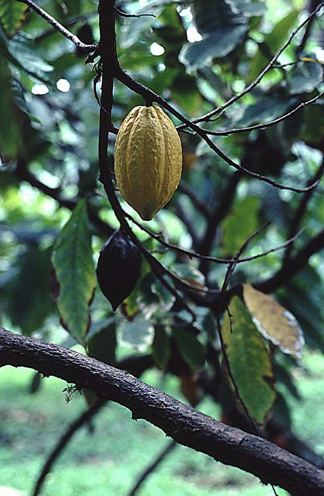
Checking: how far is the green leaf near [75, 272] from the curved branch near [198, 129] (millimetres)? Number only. 507
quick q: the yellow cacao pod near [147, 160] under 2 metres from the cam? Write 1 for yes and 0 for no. 1
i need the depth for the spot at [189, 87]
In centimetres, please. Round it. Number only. 209
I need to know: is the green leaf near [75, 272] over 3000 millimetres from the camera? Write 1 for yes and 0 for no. 0
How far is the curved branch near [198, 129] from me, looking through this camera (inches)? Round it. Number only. 45
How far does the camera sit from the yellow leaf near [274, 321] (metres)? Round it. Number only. 1.57
